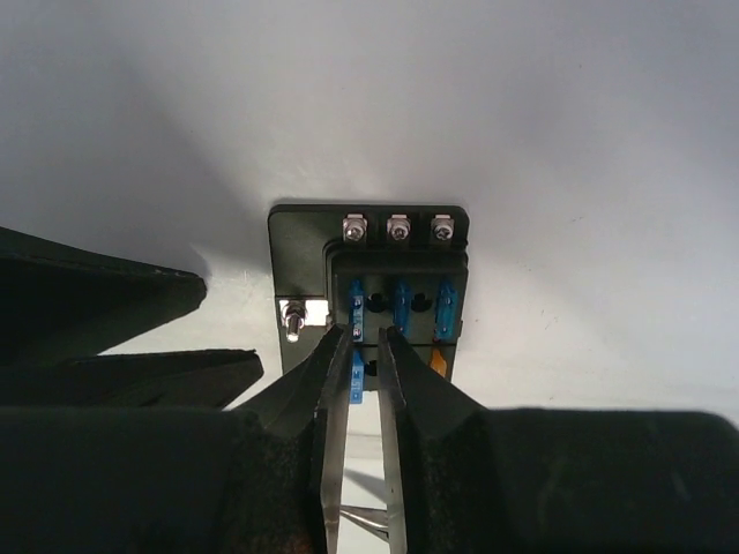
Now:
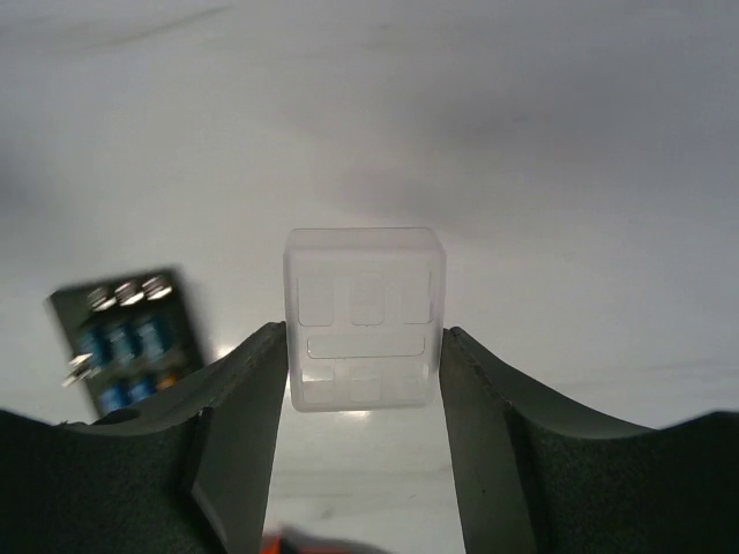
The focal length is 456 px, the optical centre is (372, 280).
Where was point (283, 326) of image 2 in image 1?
on the gripper
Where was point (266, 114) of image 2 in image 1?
out of view
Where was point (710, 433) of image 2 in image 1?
on the gripper
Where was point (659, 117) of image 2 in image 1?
out of view
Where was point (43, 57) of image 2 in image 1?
out of view
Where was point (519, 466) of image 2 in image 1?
on the gripper
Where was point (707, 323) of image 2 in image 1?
out of view
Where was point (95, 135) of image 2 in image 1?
out of view
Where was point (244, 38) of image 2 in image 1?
out of view
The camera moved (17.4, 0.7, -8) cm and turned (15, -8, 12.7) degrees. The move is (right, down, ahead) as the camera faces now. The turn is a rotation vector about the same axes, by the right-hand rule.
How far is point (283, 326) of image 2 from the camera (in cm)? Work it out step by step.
Match in image 1: it moves with the camera, so can't triangulate
Depth ~ 13.9 cm
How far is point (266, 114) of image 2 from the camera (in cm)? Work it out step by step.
Match in image 1: out of view, so can't triangulate
Depth ~ 20.9 cm
